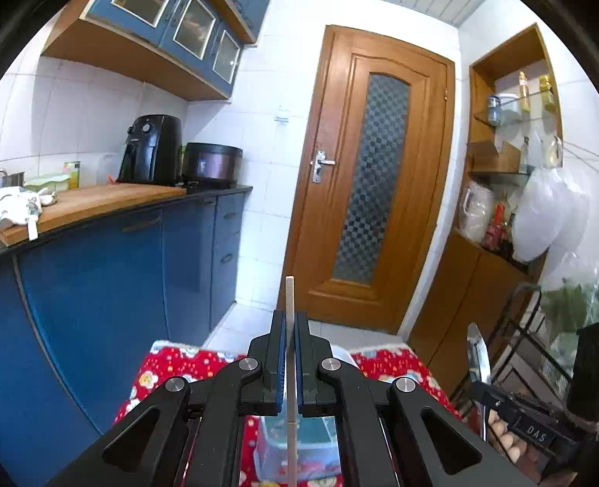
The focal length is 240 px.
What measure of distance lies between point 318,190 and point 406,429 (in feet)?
4.275

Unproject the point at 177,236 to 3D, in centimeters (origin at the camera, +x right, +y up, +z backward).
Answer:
(-40.5, 2.5, -71.7)

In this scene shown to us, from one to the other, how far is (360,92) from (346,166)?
1.528 ft

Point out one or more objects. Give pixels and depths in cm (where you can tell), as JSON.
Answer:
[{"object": "thin wooden chopstick", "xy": [289, 296]}, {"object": "light blue utensil box", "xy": [302, 450], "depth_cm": 15.1}, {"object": "wooden door", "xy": [370, 176], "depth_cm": 126.2}, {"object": "knife", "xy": [477, 357], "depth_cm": 16.7}]

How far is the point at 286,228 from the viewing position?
1404 mm

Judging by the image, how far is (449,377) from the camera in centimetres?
80.1

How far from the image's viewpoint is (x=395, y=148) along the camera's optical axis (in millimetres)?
1201

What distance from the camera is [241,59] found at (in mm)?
1130

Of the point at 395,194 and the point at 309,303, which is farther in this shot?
the point at 309,303

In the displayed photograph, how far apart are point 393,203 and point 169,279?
118.9 centimetres

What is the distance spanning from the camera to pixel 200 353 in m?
0.377

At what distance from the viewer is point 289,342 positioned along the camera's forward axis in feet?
0.338

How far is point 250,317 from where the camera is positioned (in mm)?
1448

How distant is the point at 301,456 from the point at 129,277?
22.70 inches

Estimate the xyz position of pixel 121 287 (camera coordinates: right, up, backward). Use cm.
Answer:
(-44.9, -10.5, -47.0)

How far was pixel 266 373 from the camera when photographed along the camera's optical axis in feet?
0.239

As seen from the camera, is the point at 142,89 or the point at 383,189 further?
the point at 383,189

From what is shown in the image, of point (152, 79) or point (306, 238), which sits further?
point (306, 238)
